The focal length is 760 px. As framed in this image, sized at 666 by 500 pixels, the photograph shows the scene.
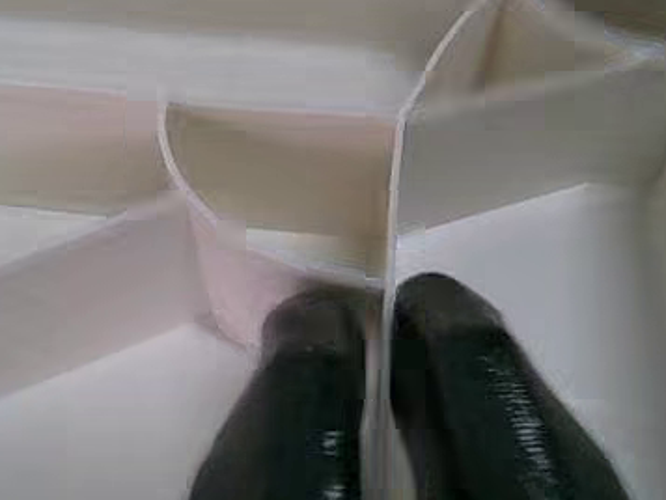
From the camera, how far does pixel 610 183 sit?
15.2 cm

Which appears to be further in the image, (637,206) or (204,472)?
(637,206)

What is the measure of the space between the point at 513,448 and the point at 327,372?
1.8cm

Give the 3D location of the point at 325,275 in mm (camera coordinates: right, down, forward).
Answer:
(-1, 3, 102)

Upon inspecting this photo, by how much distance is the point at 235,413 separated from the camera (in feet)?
0.239

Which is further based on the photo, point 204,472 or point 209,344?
point 209,344

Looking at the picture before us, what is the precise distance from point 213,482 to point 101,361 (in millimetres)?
72

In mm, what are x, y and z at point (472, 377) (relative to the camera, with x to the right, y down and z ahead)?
(13, 12, 70)

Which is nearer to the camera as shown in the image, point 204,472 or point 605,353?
point 204,472

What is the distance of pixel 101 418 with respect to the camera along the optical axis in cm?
12.5

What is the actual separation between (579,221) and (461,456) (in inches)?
3.71

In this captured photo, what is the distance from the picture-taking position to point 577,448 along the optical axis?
0.217ft

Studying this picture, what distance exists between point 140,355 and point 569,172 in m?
0.089

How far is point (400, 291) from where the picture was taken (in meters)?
0.093

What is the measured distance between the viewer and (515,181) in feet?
0.480

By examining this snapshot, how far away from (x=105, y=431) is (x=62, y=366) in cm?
1.4

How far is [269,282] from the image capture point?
111mm

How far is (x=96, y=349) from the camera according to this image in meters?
0.129

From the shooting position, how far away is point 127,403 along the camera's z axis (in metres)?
0.126

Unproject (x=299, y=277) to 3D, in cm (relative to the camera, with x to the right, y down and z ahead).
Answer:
(-0.5, 0.4, 10.3)
